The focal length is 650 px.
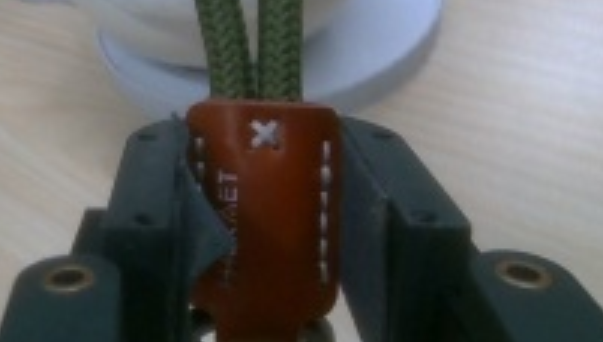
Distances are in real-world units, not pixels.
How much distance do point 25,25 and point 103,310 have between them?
321mm

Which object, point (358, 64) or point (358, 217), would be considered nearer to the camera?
point (358, 217)

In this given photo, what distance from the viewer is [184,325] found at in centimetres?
7.9

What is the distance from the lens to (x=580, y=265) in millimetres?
226

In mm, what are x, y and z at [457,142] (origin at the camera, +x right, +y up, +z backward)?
(59, 11, -264)

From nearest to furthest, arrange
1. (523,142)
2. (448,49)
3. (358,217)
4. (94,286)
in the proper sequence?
(94,286)
(358,217)
(523,142)
(448,49)

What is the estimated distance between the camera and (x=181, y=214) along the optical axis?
0.251 feet

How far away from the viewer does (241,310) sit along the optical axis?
0.281ft

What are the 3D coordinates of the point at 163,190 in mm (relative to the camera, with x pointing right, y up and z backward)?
(-16, -2, -74)

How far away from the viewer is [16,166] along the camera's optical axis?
267 mm

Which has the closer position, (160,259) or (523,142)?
(160,259)

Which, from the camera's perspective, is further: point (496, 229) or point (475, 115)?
point (475, 115)

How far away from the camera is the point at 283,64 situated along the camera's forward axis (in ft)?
0.285

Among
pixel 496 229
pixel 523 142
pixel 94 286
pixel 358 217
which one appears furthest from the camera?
pixel 523 142

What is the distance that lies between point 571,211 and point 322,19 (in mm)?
111

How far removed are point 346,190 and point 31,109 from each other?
24.5cm

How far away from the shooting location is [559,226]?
0.236 metres

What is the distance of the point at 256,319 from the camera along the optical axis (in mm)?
86

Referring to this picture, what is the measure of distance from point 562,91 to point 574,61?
0.067ft

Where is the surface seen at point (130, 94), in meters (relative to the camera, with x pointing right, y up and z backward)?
(-0.077, 0.034, -0.286)

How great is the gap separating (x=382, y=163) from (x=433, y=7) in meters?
0.234

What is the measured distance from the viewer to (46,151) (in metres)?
0.272
